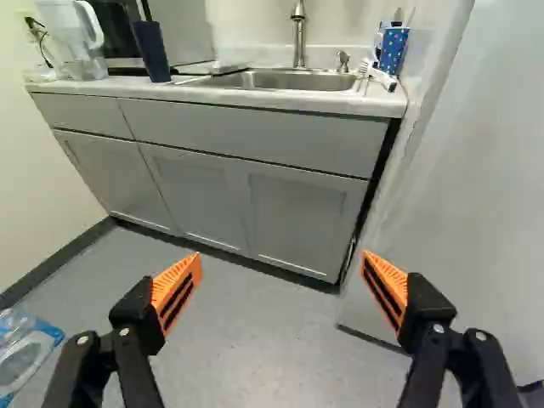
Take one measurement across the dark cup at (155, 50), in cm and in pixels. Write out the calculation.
True span ≈ 7.4 cm
Edge pixels: (141, 54), (164, 48)
Apparent span = sqrt((164 - 141)^2 + (54 - 48)^2) = 24 px
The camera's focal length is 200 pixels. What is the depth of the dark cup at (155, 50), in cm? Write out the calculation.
Depth = focal length * true span / apparent span = 200 * 7.4 / 24 = 61.7 cm
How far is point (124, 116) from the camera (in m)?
0.736
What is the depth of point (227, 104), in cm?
57.3
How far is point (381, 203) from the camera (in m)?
0.499
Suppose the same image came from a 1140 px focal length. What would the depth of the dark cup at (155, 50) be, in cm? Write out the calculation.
Depth = focal length * true span / apparent span = 1140 * 7.4 / 24 = 351.5 cm
